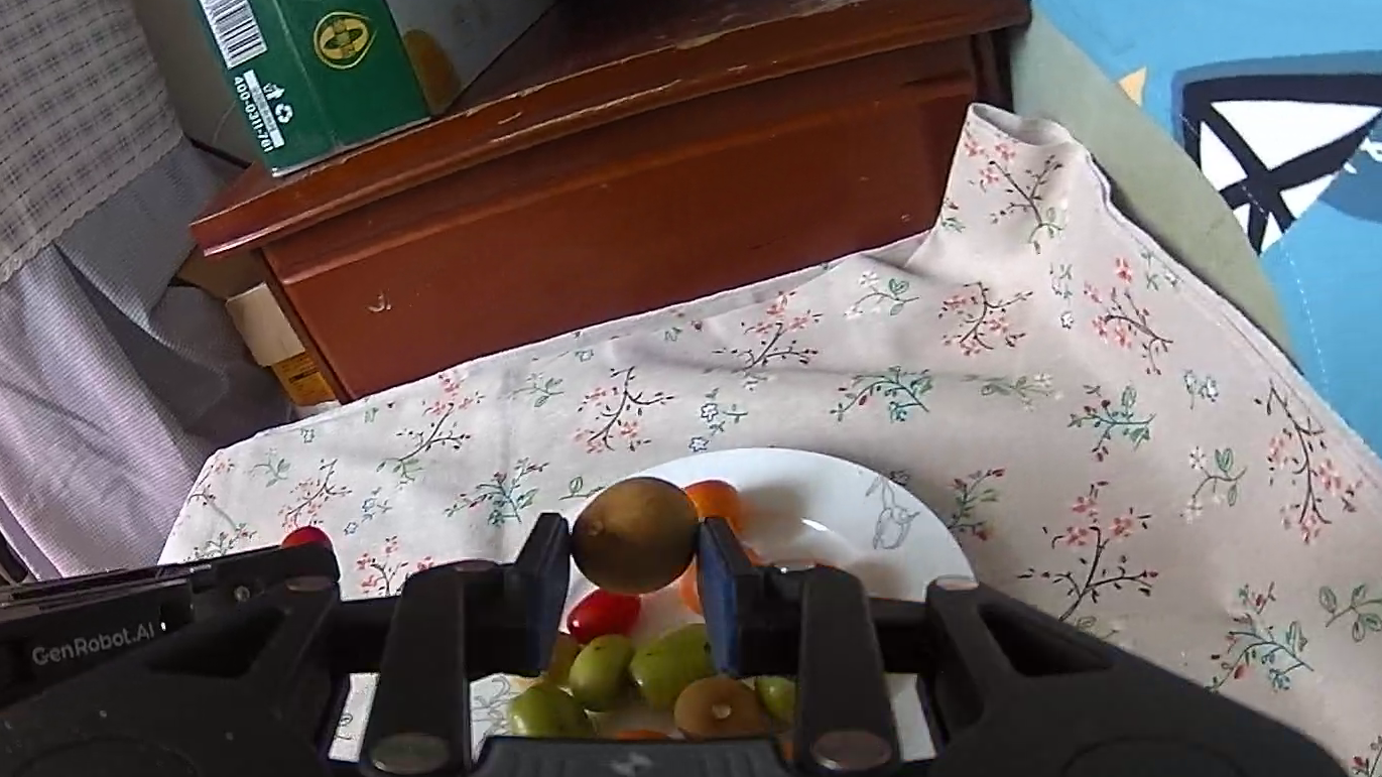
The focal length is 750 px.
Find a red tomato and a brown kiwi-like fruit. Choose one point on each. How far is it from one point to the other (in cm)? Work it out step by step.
Red tomato: at (603, 613), depth ~ 28.2 cm
Brown kiwi-like fruit: at (636, 534), depth ~ 13.9 cm
Gap across the image ~ 6.8 cm
Depth gap = 28.2 - 13.9 = 14.3 cm
Distance = sqrt(gap across the image**2 + depth gap**2) = sqrt(6.8**2 + 14.3**2) = 15.8 cm
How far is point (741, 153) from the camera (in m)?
0.387
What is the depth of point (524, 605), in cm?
10.1
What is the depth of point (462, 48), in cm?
40.0
